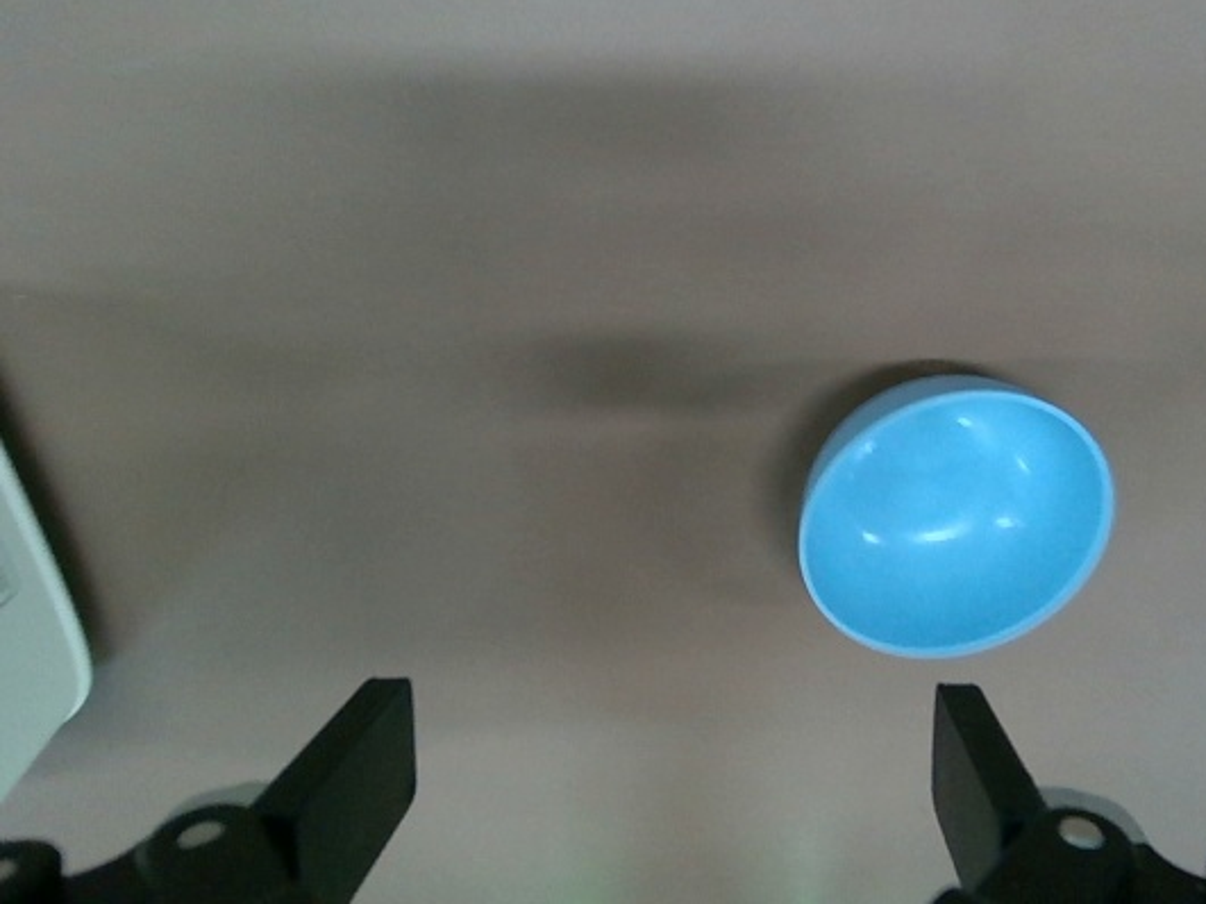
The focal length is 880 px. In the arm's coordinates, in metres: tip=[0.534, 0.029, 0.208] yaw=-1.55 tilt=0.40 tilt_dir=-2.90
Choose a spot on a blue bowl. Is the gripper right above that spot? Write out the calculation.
Blue bowl: at (961, 496)
Spot straight below the gripper: (655, 272)
Error right in the image ≈ 0.136 m
Error up in the image ≈ -0.116 m
Image right, in the arm's axes = (cos(yaw), sin(yaw)) = (cos(-1.55), sin(-1.55)) = (0.021, -1.000)
Image up, in the arm's axes = (-sin(yaw), cos(yaw)) = (1.000, 0.021)
Move = error right * image right + error up * image up = 0.136 * (0.021, -1.000) + (-0.116) * (1.000, 0.021) = (-0.113, -0.138) m
Goal = tip + move = (0.534, 0.029) + (-0.113, -0.138) = (0.421, -0.109) m
Distance to move = sqrt((-0.113)^2 + (-0.138)^2) = 0.178 m
Lined up (within 0.02 m)? 0.178 >= 0.02, so no
